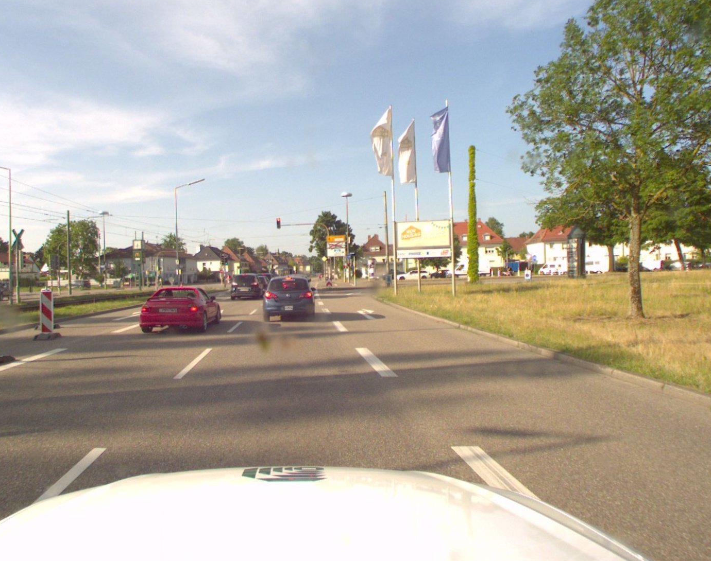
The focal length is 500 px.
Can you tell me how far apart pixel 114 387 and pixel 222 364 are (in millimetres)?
2227

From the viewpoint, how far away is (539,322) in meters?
14.8

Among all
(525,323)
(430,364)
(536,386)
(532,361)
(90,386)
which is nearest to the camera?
(90,386)

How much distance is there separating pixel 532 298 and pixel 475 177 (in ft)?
68.3

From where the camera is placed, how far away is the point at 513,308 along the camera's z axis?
826 inches

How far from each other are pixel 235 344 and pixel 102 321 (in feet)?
26.8

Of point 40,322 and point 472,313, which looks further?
point 472,313

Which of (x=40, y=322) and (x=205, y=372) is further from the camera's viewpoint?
(x=40, y=322)

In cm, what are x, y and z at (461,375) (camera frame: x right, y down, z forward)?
(151, 140, 778)

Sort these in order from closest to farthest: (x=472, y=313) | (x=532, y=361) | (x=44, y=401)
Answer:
1. (x=44, y=401)
2. (x=532, y=361)
3. (x=472, y=313)

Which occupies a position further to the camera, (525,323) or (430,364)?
(525,323)

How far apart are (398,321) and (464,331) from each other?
9.56 ft

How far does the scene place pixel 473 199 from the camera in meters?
44.6

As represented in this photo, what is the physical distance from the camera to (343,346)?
10725mm

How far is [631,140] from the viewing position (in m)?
13.2

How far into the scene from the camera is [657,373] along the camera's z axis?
7749 millimetres

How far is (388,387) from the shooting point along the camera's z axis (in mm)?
6843

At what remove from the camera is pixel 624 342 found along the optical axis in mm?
10876

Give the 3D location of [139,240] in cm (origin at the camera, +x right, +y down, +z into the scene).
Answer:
(-2263, -413, 4927)

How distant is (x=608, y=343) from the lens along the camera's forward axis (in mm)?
10393

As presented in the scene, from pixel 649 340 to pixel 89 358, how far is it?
10.6m

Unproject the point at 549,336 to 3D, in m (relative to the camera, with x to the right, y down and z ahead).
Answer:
(4.05, 1.18, 11.56)

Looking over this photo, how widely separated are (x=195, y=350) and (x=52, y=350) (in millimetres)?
3051
